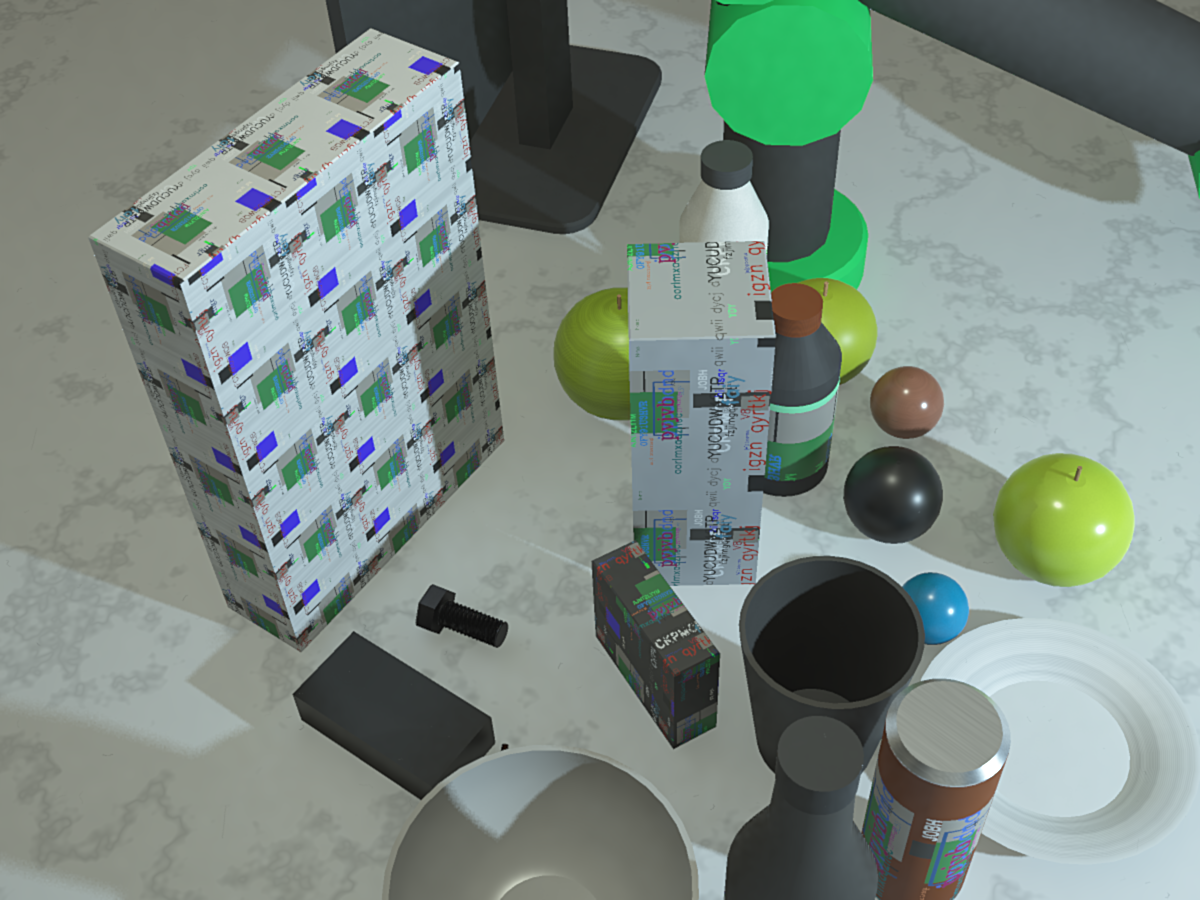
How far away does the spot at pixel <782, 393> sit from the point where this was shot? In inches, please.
~32.5 inches
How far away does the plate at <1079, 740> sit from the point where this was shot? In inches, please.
~30.4 inches
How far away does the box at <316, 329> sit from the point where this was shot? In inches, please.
~28.1 inches
